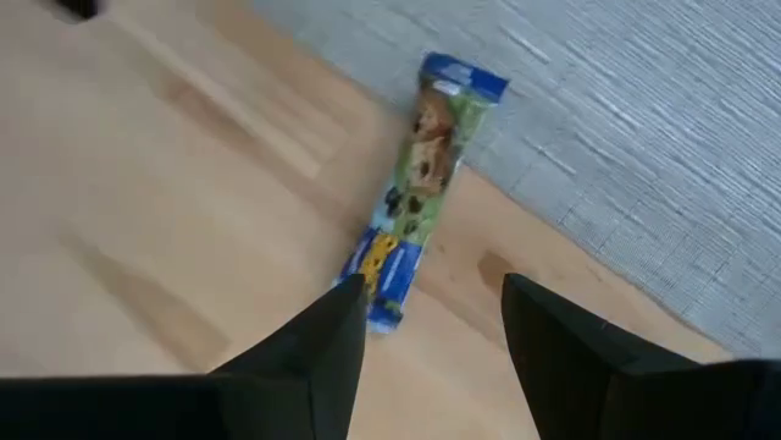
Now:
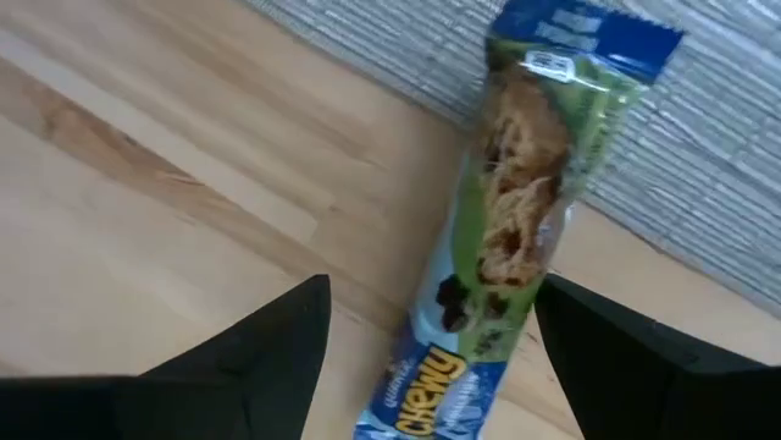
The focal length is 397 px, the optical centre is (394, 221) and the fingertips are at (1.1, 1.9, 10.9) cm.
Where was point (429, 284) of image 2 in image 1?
[381, 194]
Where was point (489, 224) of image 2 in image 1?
[414, 158]
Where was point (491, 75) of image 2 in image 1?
[420, 90]
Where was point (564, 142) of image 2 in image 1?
[453, 123]
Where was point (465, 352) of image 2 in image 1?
[398, 232]
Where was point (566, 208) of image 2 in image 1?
[454, 157]
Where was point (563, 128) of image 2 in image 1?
[452, 116]
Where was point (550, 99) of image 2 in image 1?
[446, 102]
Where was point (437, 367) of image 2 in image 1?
[381, 243]
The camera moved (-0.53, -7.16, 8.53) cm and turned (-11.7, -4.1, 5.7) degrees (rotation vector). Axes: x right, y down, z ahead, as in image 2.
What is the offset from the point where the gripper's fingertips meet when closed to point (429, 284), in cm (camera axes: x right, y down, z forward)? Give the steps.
Same point in image 1: (381, 194)
Lens distortion: small
Without the rotation = (381, 194) rotated by (11.7, 4.1, -5.7) degrees = (403, 110)
Parallax in y = 110 - 284 = -174 px
Pixels from centre = 110 - 221 = -111 px
Depth = (focal length * move down - pixels from centre * move ahead) / parallax = (397 * (-7.16) - (-111) * 8.53) / (-174) = (-2842.52 - (-946.83)) / (-174) = -1895.69 / (-174) = 10.9 cm
Right of the camera = (x - centre x) * depth / focal length = (429 - 394) * 10.9 / 397 = 1.0 cm
Down from the camera = (y - centre y) * depth / focal length = (284 - 221) * 10.9 / 397 = 1.7 cm
From the fingertips = (right, down, depth) - fingertips = (1.0, 1.7, 10.9) - (1.1, 1.9, 10.9) = (-0.1, -0.2, 0.0) cm
Is that point where the fingertips would close? yes
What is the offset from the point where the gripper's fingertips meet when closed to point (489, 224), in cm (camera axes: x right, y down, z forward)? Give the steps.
Same point in image 1: (414, 158)
Lens distortion: small
Without the rotation = (414, 158) rotated by (11.7, 4.1, -5.7) degrees = (434, 67)
Parallax in y = 67 - 224 = -157 px
Pixels from centre = 67 - 221 = -154 px
Depth = (focal length * move down - pixels from centre * move ahead) / parallax = (397 * (-7.16) - (-154) * 8.53) / (-157) = (-2842.52 - (-1313.62)) / (-157) = -1528.9 / (-157) = 9.7 cm
Right of the camera = (x - centre x) * depth / focal length = (489 - 394) * 9.7 / 397 = 2.3 cm
Down from the camera = (y - centre y) * depth / focal length = (224 - 221) * 9.7 / 397 = 0.1 cm
From the fingertips = (right, down, depth) - fingertips = (2.3, 0.1, 9.7) - (1.1, 1.9, 10.9) = (1.2, -1.8, -1.2) cm
Is that point where the fingertips would close? no
